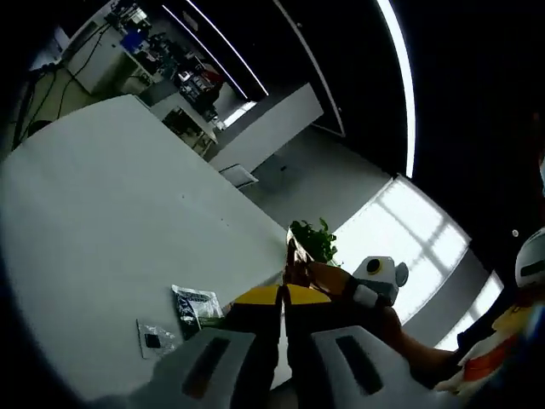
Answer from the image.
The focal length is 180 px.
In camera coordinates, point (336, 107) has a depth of 276.7 centimetres.
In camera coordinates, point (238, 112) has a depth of 550.2 centimetres.
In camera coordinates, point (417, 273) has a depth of 174.5 centimetres.
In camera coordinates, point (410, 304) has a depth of 159.4 centimetres.
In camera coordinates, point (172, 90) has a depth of 141.0 centimetres.
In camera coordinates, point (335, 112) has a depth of 286.3 centimetres.
